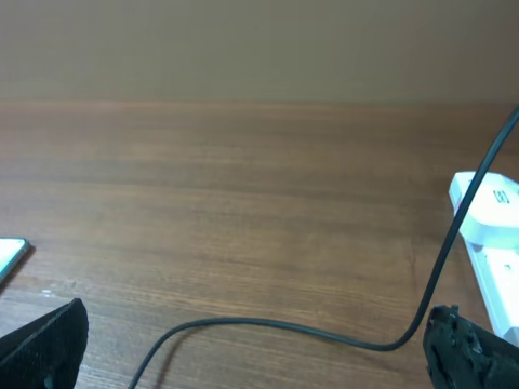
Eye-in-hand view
How far must the end effector move forward until its tips are level with the white adapter seen at x=511, y=220? -> 154mm
Please say if the white adapter seen at x=511, y=220 is on the left or right of the tool. -> right
